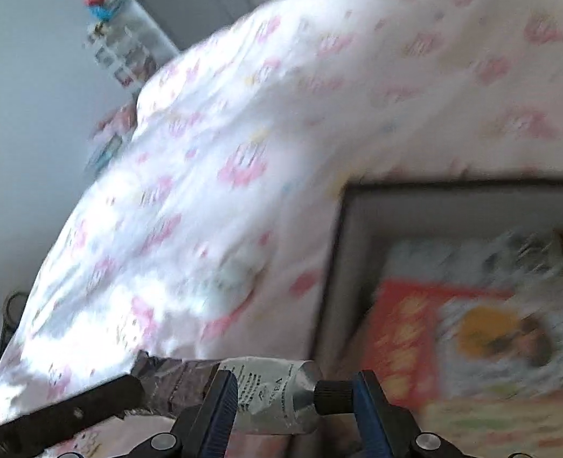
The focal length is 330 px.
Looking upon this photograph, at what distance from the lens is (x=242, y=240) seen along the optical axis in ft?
1.33

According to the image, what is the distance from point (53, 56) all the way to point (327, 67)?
2.15m

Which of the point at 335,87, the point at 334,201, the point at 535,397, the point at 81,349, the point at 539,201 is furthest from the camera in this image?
the point at 335,87

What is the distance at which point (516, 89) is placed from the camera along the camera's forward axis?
34.0 cm

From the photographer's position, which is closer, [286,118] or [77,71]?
[286,118]

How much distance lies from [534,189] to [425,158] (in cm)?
16.0

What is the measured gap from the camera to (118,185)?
639 millimetres

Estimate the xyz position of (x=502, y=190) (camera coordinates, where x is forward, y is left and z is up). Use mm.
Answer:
(191, -149, 33)

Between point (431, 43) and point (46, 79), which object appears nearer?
point (431, 43)

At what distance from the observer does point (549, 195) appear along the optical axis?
0.17m

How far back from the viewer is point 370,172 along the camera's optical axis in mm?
353

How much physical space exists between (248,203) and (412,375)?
0.31 metres

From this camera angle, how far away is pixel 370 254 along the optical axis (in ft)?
0.83

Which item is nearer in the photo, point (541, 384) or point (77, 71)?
point (541, 384)

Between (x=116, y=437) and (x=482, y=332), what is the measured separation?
0.41 m

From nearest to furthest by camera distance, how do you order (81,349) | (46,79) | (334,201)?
(334,201) < (81,349) < (46,79)

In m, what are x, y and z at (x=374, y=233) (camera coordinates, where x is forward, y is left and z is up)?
(0.262, -0.075, -0.002)

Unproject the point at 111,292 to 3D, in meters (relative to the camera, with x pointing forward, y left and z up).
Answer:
(0.459, 0.263, -0.087)

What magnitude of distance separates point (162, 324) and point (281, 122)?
1.061 feet

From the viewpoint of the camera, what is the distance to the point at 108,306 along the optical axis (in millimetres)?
447

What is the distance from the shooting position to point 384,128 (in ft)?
1.23

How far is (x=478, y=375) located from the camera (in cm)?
15.5

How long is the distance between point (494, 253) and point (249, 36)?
2.587ft
